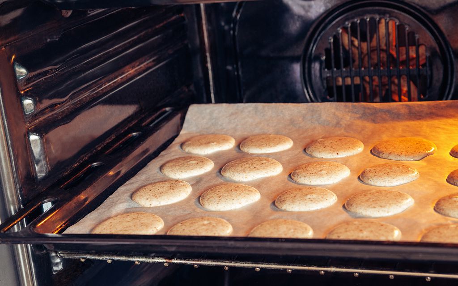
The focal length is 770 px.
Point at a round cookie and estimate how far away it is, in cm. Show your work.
Location: (365, 231)
Endpoints: (329, 231), (400, 231)
Apparent span = 400 - 329 = 71 px
Physical span ≈ 4.4 cm
Distance = focal length * physical span / apparent span = 770 * 4.4 / 71 = 47.7 cm
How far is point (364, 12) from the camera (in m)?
0.613
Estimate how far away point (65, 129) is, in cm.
53.9
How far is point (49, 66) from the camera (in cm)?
52.3
